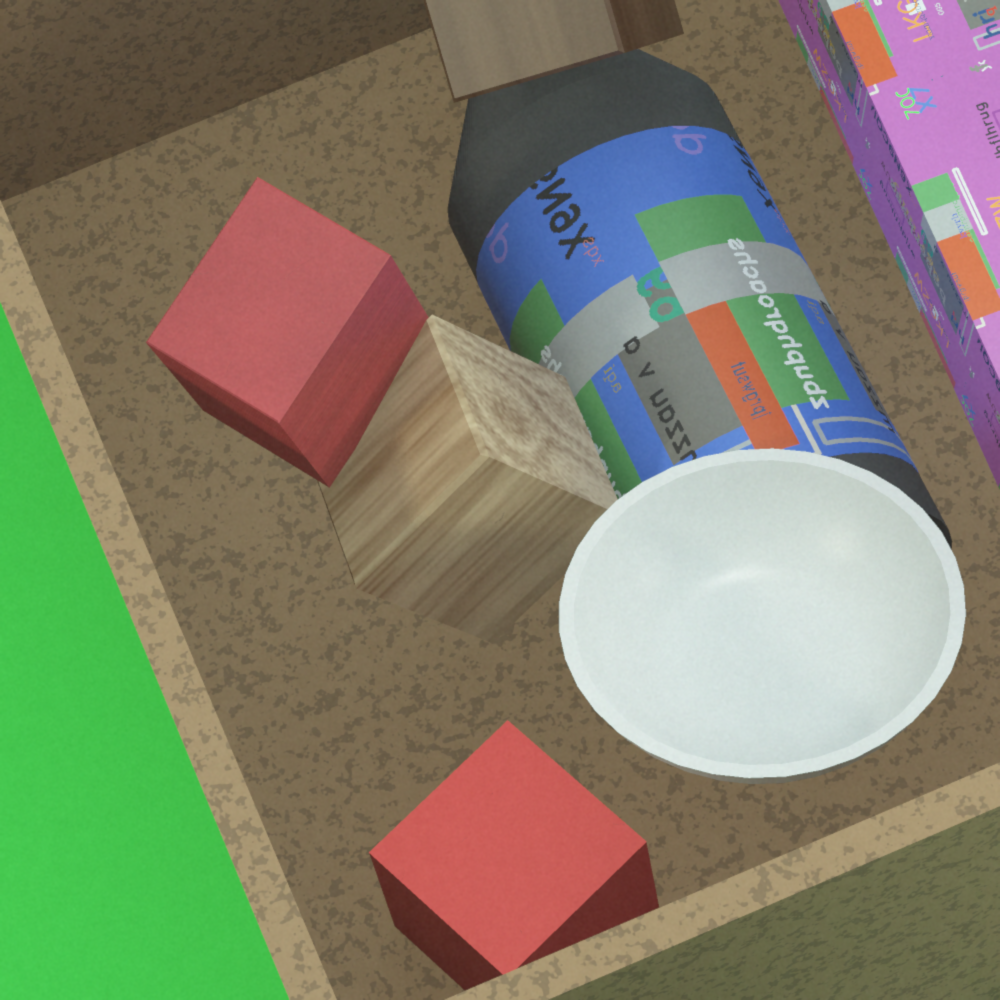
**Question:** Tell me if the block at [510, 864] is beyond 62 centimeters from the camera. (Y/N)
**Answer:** Y

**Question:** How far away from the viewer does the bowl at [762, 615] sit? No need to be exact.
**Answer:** 86 centimeters

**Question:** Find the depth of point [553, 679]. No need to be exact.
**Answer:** 93 centimeters

